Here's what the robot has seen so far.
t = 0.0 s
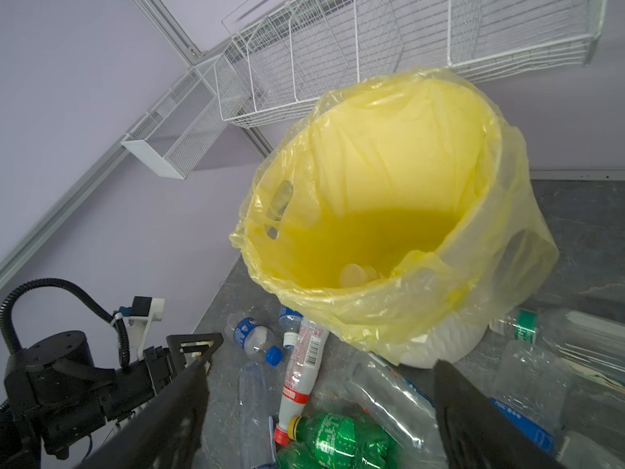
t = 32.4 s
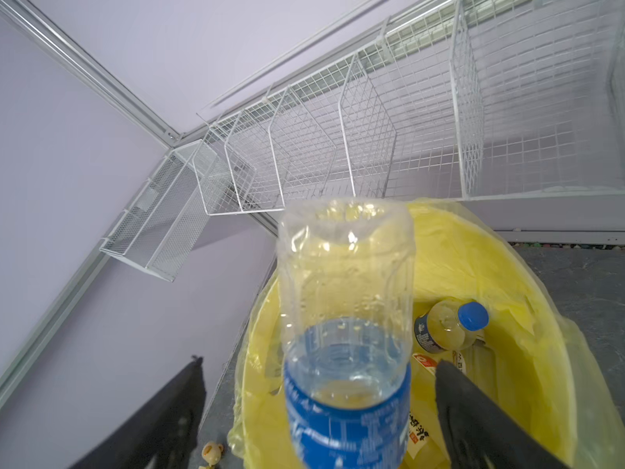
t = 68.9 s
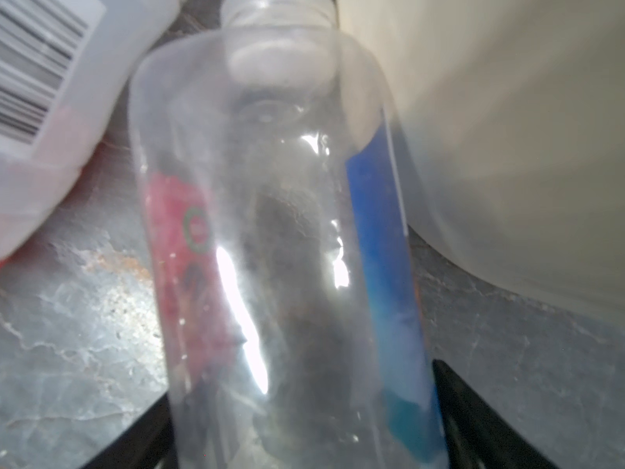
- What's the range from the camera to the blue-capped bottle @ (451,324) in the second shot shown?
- 14.1 inches
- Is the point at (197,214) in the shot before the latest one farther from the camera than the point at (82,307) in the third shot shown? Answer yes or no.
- yes
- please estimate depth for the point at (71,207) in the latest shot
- 4.4 inches
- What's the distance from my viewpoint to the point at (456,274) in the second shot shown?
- 11.3 inches
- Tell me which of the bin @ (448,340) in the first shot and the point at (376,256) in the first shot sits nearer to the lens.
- the bin @ (448,340) in the first shot
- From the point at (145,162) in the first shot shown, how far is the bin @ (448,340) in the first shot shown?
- 26.5 inches
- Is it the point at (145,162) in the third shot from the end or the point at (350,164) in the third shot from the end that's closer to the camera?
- the point at (350,164) in the third shot from the end
